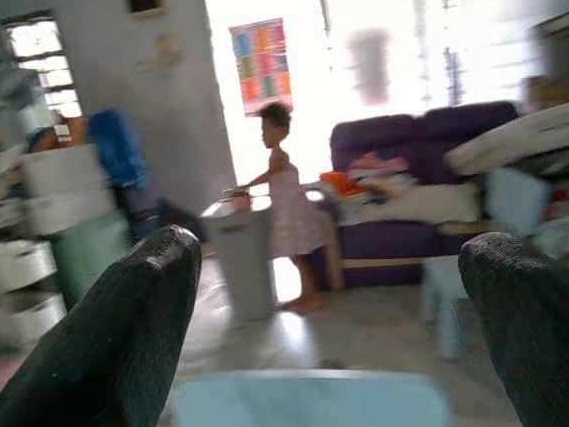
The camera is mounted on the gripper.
As far as I can tell, the surface at <500, 352> is 3.3 in from the camera.
As far as I can tell, the surface at <524, 251> is 3.2 in from the camera.
Comparing the surface at <27, 366> with the surface at <495, 238>, the object at greater depth is the surface at <495, 238>.
From the lens, the surface at <174, 233> is about 3.8 in away.
The camera is separated from the surface at <511, 266> by 3.1 in.
Between the surface at <174, 233> and the surface at <511, 266>, the distance is 2.9 in.
The distance from the camera to the surface at <426, 426> is 19.3 in.
